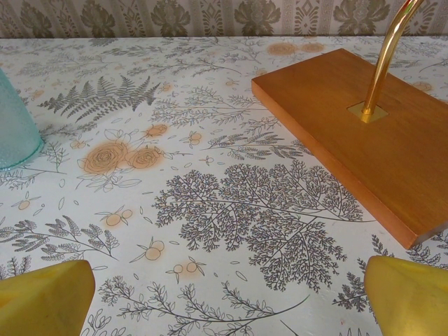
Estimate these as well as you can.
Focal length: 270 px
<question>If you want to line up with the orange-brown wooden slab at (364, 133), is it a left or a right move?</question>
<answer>right</answer>
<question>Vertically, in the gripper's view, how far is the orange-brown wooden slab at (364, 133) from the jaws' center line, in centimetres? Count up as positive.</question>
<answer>+0.3</answer>
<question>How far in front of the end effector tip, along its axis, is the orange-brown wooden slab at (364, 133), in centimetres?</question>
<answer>14.2</answer>
